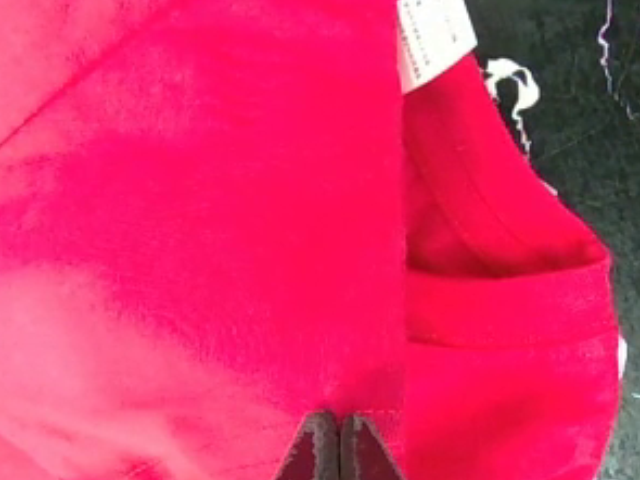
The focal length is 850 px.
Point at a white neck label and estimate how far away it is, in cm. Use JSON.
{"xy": [426, 24], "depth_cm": 23.6}
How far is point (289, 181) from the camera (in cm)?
22.2
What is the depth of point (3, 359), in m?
0.236
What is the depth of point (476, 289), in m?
0.239
